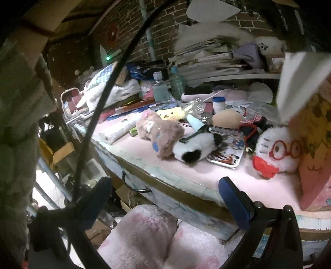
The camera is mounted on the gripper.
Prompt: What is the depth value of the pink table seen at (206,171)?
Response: 13.8 cm

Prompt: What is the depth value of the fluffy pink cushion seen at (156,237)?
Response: 23.6 cm

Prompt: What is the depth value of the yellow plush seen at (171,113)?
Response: 24.8 cm

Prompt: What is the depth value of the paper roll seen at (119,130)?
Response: 24.7 cm

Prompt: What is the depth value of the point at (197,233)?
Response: 22.2 cm

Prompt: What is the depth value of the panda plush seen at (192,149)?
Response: 13.8 cm

